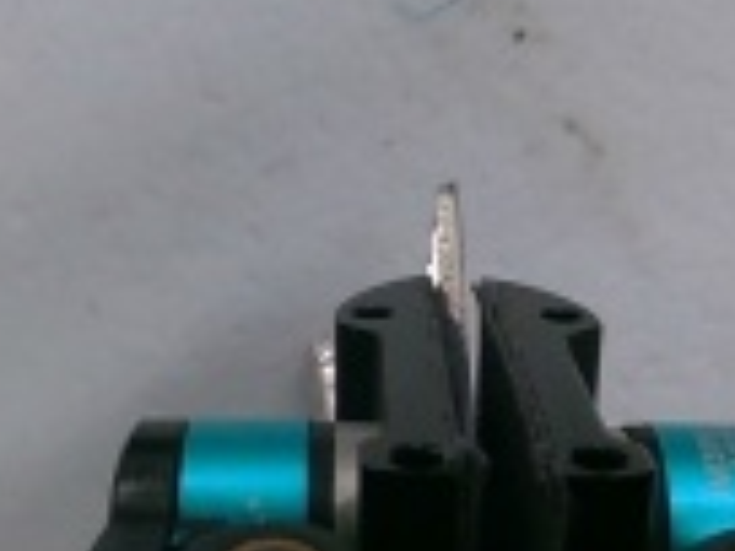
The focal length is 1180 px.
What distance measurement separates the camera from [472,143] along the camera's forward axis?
14.8 cm

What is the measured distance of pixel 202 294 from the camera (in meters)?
0.142

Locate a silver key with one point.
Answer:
(451, 251)

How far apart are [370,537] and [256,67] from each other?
0.083 metres

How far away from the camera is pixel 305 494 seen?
0.085 meters

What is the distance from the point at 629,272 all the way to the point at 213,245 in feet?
0.167

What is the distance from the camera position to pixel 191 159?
147 millimetres

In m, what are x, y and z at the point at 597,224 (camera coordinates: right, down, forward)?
(0.028, -0.006, 0.146)

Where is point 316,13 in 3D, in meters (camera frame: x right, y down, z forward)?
(-0.007, -0.034, 0.152)

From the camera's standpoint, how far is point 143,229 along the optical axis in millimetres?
144

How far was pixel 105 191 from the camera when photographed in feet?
0.476

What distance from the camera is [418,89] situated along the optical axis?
0.493 ft

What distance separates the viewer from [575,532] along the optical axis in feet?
0.260

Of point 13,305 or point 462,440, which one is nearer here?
point 462,440

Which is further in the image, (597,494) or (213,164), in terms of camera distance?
(213,164)

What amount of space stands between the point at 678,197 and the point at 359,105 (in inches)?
1.63

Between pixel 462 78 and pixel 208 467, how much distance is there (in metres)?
0.079

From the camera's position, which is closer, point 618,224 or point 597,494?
point 597,494
